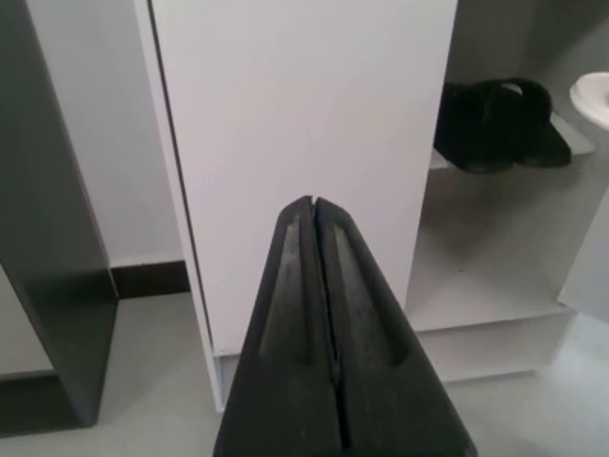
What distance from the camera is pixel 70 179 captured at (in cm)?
75.2

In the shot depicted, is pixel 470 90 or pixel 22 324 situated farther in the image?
pixel 470 90

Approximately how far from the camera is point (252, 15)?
1.379ft

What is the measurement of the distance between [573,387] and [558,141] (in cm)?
41.6

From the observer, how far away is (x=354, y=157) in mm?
520

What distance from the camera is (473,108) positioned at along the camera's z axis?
680 millimetres

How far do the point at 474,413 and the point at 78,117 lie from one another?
75.5cm

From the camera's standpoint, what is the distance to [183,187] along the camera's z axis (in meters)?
0.514

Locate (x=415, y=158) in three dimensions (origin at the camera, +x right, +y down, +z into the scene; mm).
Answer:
(116, -74, 532)

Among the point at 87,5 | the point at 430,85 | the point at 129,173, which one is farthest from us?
the point at 129,173

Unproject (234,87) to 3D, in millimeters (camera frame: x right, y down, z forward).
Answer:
(-65, -130, 455)

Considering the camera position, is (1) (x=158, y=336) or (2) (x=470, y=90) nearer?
(2) (x=470, y=90)

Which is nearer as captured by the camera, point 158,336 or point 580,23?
point 580,23

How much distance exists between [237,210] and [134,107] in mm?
324

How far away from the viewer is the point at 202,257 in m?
0.566

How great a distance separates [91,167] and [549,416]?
2.676 ft

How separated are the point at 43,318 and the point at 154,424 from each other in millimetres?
253

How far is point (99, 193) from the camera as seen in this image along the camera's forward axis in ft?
2.691

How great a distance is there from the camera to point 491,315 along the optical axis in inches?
28.27

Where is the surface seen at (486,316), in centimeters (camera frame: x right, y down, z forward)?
(25.8, 12.5, 71.6)

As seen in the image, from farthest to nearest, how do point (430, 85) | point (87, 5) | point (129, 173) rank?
point (129, 173) > point (87, 5) > point (430, 85)

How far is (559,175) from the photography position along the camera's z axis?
2.352 ft

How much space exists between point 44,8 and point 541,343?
0.864m
